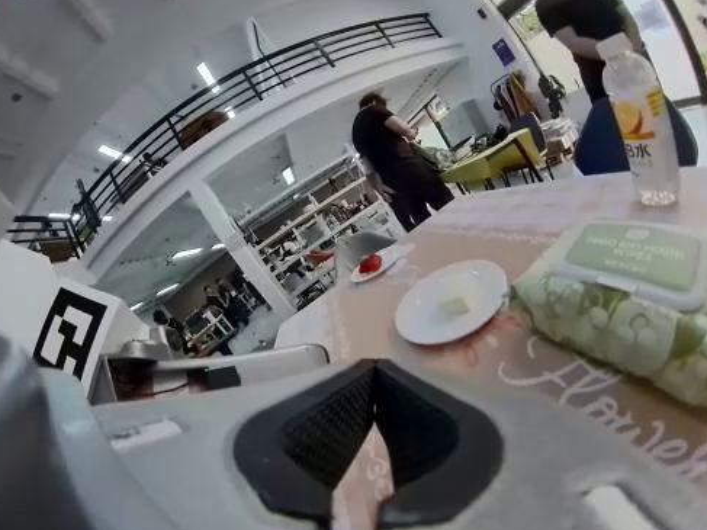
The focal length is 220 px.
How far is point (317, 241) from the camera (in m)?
2.926
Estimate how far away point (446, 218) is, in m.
0.558
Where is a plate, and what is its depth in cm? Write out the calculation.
Pixel: (421, 321)
Edges: (397, 330), (505, 276)
Size in the image = sqrt((505 - 397)**2 + (330 - 276)**2) = 121 px
Actual size ~ 14.8 cm
Depth = focal length * actual size / size in the image = 220 * 14.8 / 121 = 26.9 cm
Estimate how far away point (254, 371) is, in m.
0.110
